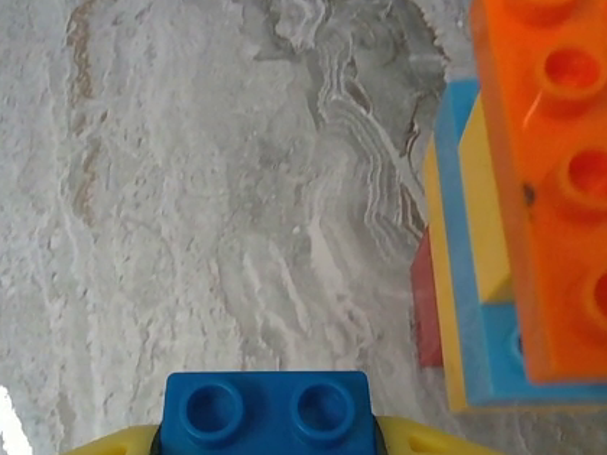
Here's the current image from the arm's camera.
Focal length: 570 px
Tell me if the partly built carrot near 599,210 is beyond 0.2 metres from the camera.
No.

Tell me if the dark blue four-stud brick near 268,447 is beyond 0.06 metres from the camera.
Yes.

Tell me if the spot at pixel 246,106 is beyond 0.09 metres from the camera.
Yes.

Tell me if the spot at pixel 580,257 is beyond 0.057 metres from the camera.
Yes.

Tell me if the spot at pixel 257,344 is beyond 0.28 metres from the camera.
No.

Tell me if the spot at pixel 528,5 is beyond 0.05 metres from the camera.
Yes.

Who's closer to the camera, the spot at pixel 146,227 or the spot at pixel 583,12? Tell me briefly.
The spot at pixel 583,12 is in front.

The partly built carrot near 599,210 and the dark blue four-stud brick near 268,447: distance, in m? Roughly is fine. Tell me briefly.
About 0.05 metres apart.

